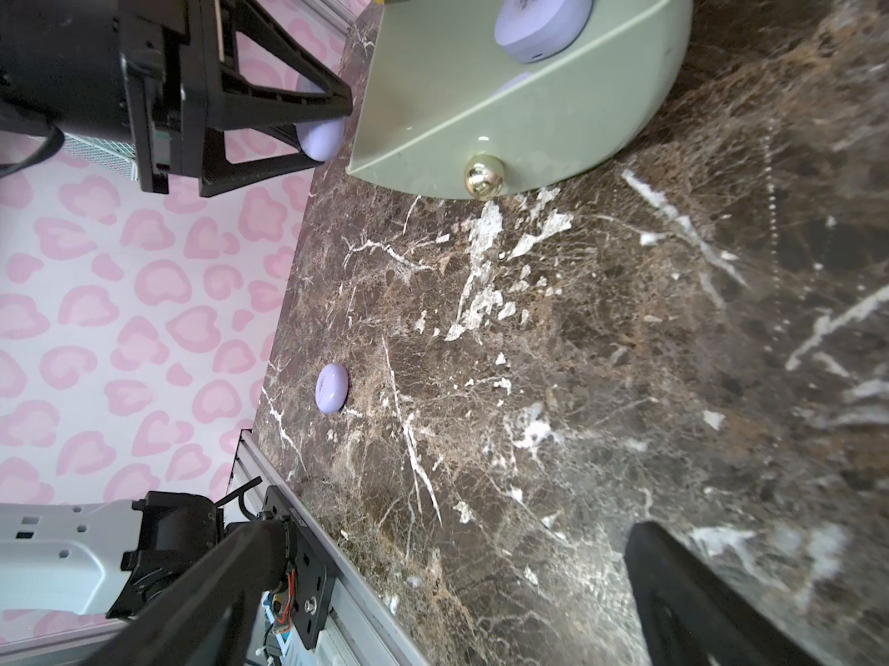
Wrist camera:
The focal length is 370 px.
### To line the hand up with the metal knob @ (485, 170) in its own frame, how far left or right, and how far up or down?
Shift 22 millimeters right and 72 millimeters up.

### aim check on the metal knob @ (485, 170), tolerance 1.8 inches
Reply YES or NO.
NO

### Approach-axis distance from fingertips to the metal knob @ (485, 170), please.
Around 154 millimeters forward.

